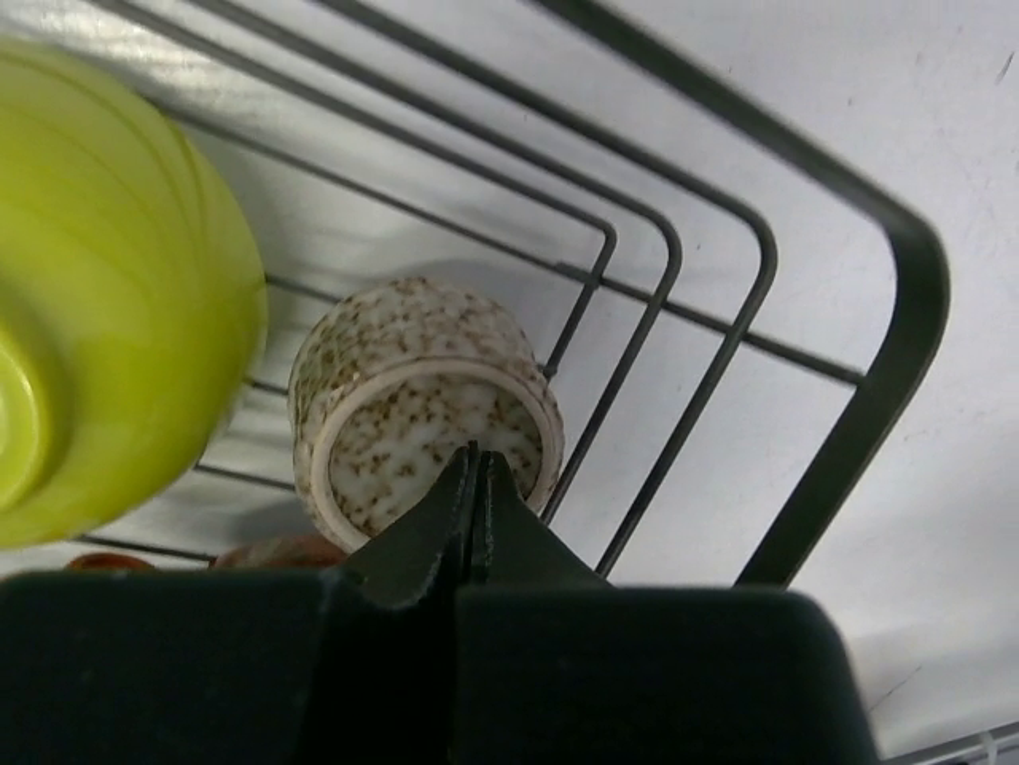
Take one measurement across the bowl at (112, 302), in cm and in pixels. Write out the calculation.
Actual size ≈ 9.0 cm
Edges: (133, 93), (133, 509)
Apparent size = 509 - 93 = 416 px
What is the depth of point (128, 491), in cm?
12.8
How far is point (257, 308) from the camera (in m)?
0.152
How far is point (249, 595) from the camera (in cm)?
3.3
